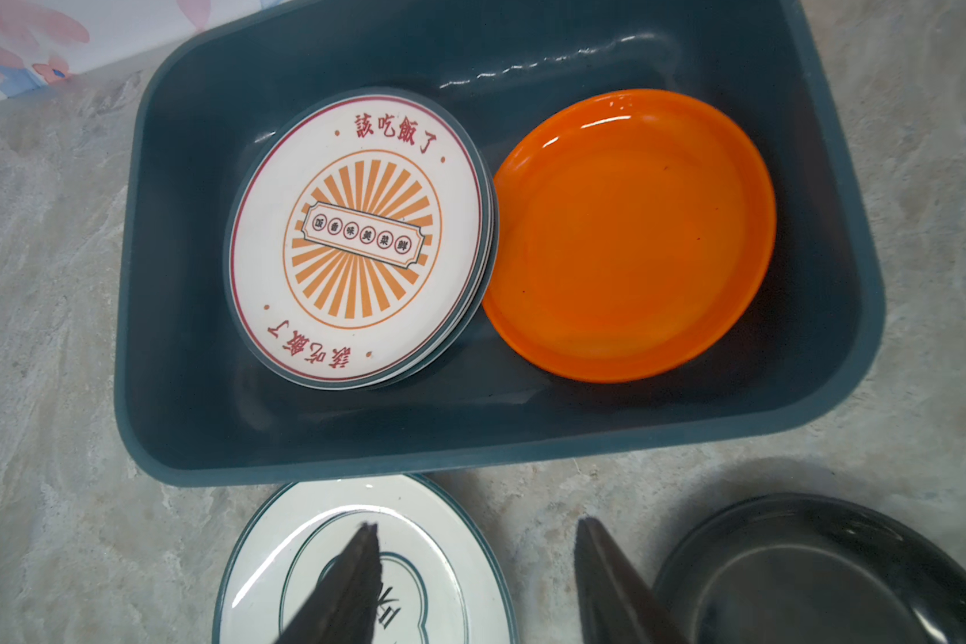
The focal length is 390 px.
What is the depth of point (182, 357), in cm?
23.9
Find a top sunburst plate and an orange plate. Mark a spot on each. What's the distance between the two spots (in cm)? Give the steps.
Top sunburst plate: at (363, 223), depth ≈ 25.0 cm
Orange plate: at (636, 199), depth ≈ 21.9 cm
Difference in the image plane ≈ 16.3 cm
Depth difference = 25.0 − 21.9 = 3.1 cm
Distance = √(difference in the image plane² + depth difference²) = √(16.3² + 3.1²) = 16.6 cm
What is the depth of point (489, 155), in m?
0.263
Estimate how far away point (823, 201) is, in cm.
15.9
